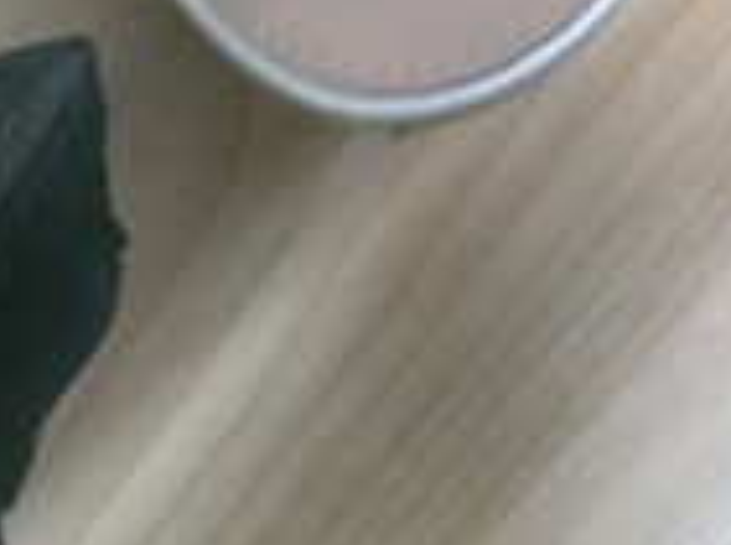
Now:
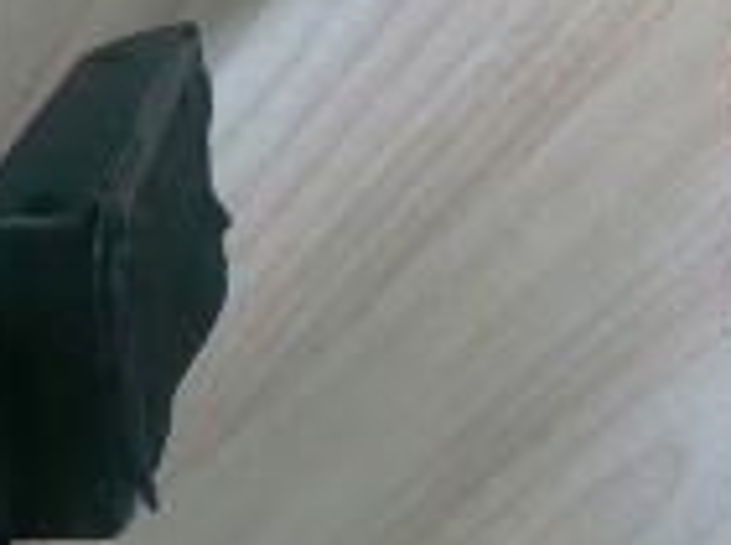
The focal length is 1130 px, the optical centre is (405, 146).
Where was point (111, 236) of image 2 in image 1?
on the gripper
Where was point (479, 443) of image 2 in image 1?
out of view
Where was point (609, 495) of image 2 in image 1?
out of view
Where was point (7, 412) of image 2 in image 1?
on the gripper
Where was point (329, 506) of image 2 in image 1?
out of view
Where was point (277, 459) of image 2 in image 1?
out of view
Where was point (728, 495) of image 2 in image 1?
out of view
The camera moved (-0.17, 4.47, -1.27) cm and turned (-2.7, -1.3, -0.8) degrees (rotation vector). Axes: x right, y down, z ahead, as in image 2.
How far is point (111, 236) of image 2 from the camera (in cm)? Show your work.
Match in image 1: it moves with the camera, so can't triangulate
Depth ≈ 7.9 cm
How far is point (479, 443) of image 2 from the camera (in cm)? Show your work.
Match in image 1: out of view, so can't triangulate
Depth ≈ 16.8 cm
